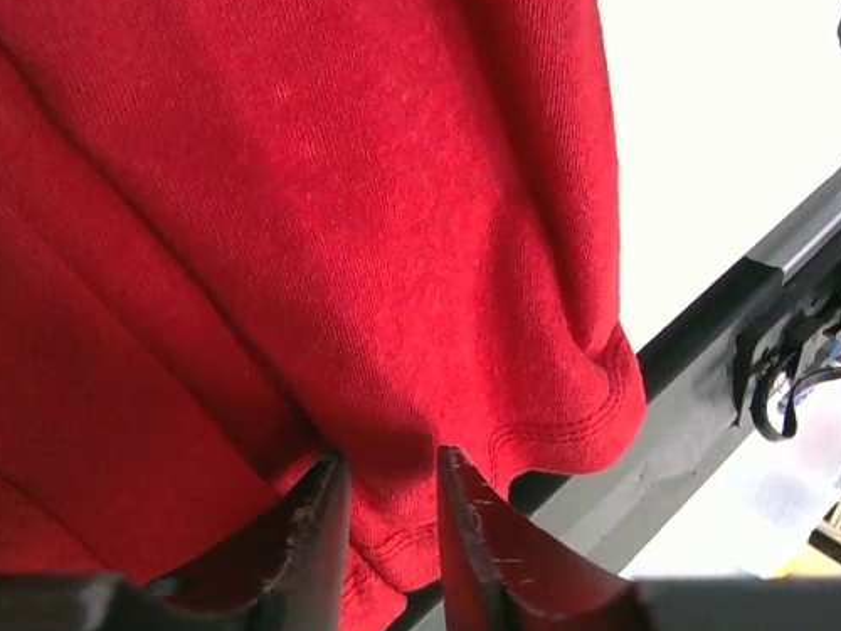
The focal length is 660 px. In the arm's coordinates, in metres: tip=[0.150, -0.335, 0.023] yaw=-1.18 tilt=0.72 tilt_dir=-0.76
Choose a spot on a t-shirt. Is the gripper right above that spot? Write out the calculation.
T-shirt: at (275, 179)
Going straight down, the gripper lands at: (386, 449)
Offset right in the picture: about -0.016 m
Offset up in the picture: about 0.065 m
Picture right, in the arm's axes = (cos(yaw), sin(yaw)) = (cos(-1.18), sin(-1.18)) = (0.381, -0.925)
Picture up, in the arm's axes = (-sin(yaw), cos(yaw)) = (0.925, 0.381)
Move = offset right * picture right + offset up * picture up = -0.016 * (0.381, -0.925) + 0.065 * (0.925, 0.381) = (0.054, 0.040) m
Goal = tip + move = (0.150, -0.335) + (0.054, 0.040) = (0.204, -0.295) m
Distance to move = sqrt(0.054^2 + 0.040^2) = 0.067 m
Lined up (within 0.02 m)? 0.067 >= 0.02, so no
